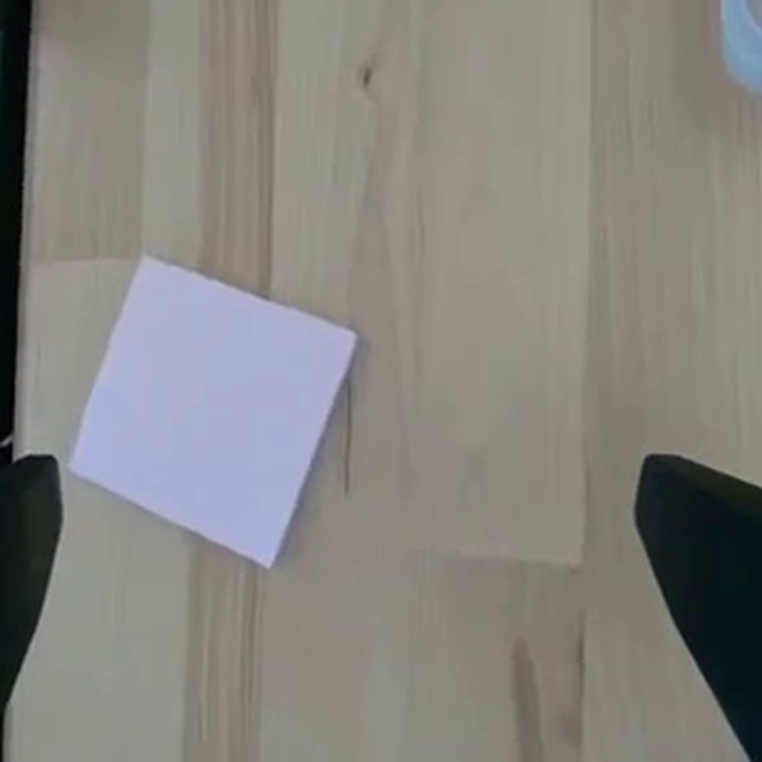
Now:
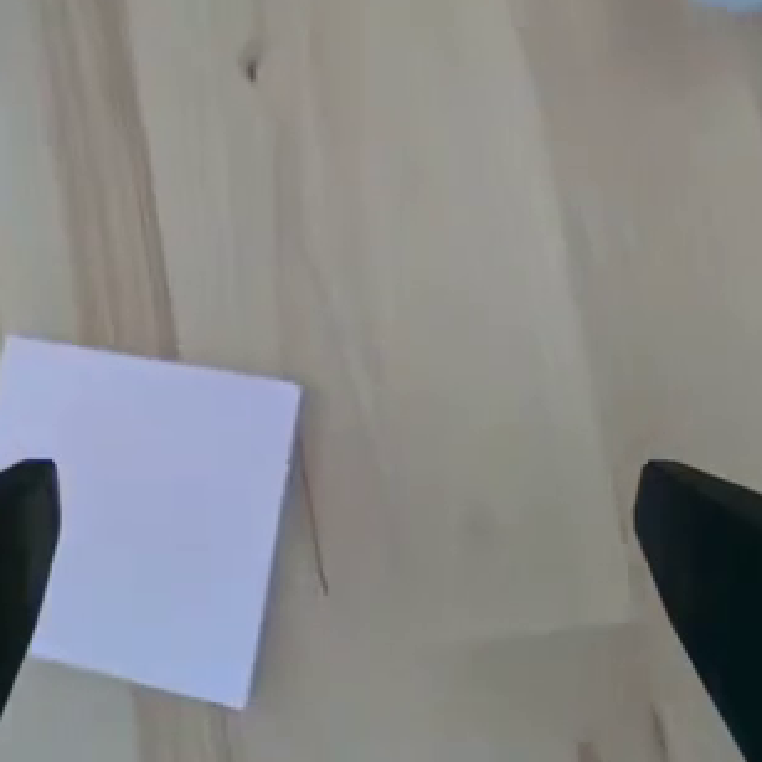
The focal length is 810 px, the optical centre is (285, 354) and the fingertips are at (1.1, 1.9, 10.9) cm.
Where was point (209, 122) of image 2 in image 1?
[326, 114]
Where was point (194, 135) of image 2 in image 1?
[313, 122]
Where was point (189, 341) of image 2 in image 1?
[280, 283]
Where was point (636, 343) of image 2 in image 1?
[632, 347]
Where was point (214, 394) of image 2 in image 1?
[289, 331]
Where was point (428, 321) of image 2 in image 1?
[467, 301]
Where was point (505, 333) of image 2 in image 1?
[526, 321]
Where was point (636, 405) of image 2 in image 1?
[620, 395]
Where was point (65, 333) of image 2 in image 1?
[188, 261]
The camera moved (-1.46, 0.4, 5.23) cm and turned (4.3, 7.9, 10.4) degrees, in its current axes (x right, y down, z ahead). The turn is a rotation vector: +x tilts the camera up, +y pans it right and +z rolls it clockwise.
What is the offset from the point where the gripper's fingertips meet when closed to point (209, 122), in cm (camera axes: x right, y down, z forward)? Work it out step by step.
In image 1: (326, 114)
Lens distortion: small
With the camera's turn undone = (326, 114) rotated by (-4.3, -7.9, -10.4) degrees = (177, 184)
Parallax in y = 184 - 122 = 62 px
Pixels from centre = 184 - 354 = -170 px
Depth = (focal length × move down - pixels from centre × move ahead) / parallax = (810 × 0.4 - (-170) × 5.23) / 62 = (324 - (-889.1)) / 62 = 1213.1 / 62 = 19.6 cm
Right of the camera = (x - centre x) × depth / focal length = (209 - 285) × 19.6 / 810 = -1.8 cm
Down from the camera = (y - centre y) × depth / focal length = (122 - 354) × 19.6 / 810 = -5.6 cm
Offset = (right, down, depth) - fingertips = (-1.8, -5.6, 19.6) - (1.1, 1.9, 10.9) = (-2.9, -7.5, 8.7) cm
Would closing now pinch that exact spot? no
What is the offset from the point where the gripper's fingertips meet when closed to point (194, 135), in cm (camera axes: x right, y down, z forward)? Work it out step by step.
In image 1: (313, 122)
Lens distortion: small
With the camera's turn undone = (313, 122) rotated by (-4.3, -7.9, -10.4) degrees = (165, 194)
Parallax in y = 194 - 135 = 59 px
Pixels from centre = 194 - 354 = -160 px
Depth = (focal length × move down - pixels from centre × move ahead) / parallax = (810 × 0.4 - (-160) × 5.23) / 59 = (324 - (-836.8)) / 59 = 1160.8 / 59 = 19.7 cm
Right of the camera = (x - centre x) × depth / focal length = (194 - 285) × 19.7 / 810 = -2.2 cm
Down from the camera = (y - centre y) × depth / focal length = (135 - 354) × 19.7 / 810 = -5.3 cm
Offset = (right, down, depth) - fingertips = (-2.2, -5.3, 19.7) - (1.1, 1.9, 10.9) = (-3.3, -7.2, 8.8) cm
Would closing now pinch that exact spot? no
